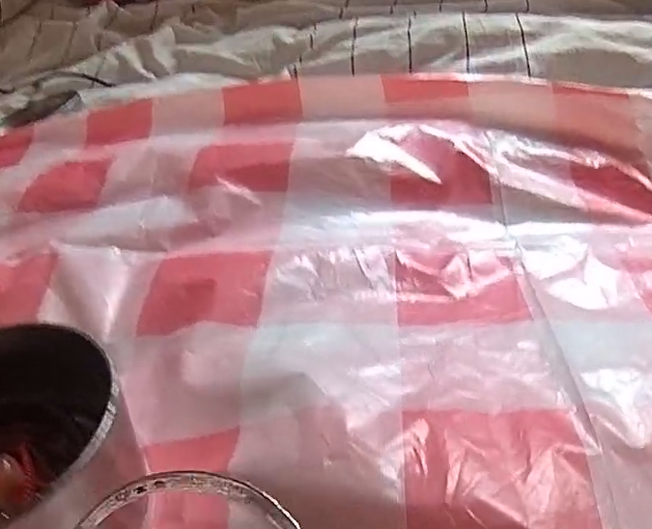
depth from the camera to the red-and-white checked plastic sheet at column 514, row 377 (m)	0.20
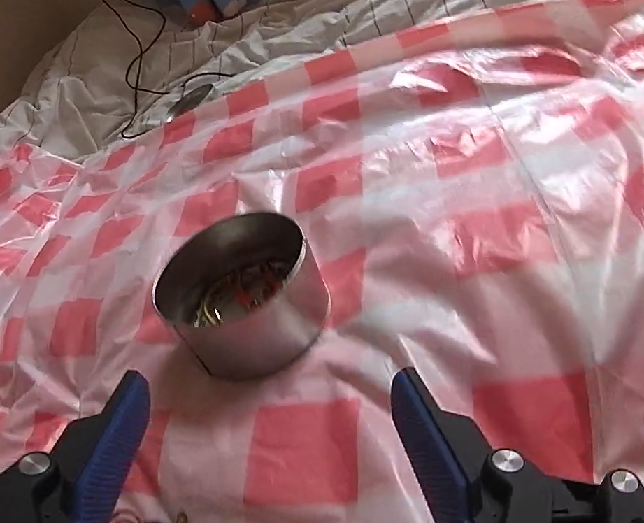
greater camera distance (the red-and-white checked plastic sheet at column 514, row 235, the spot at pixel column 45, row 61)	spot at pixel column 45, row 61
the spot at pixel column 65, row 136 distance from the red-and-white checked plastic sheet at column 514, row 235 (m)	0.75
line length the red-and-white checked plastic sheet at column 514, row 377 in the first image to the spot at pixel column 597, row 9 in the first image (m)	0.68
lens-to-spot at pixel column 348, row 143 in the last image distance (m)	0.37
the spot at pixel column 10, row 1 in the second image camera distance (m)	0.78
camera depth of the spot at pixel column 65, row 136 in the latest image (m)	0.66
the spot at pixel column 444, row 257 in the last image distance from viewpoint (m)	0.23
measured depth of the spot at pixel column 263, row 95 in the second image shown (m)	0.49
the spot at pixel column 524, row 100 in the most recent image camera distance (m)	0.33
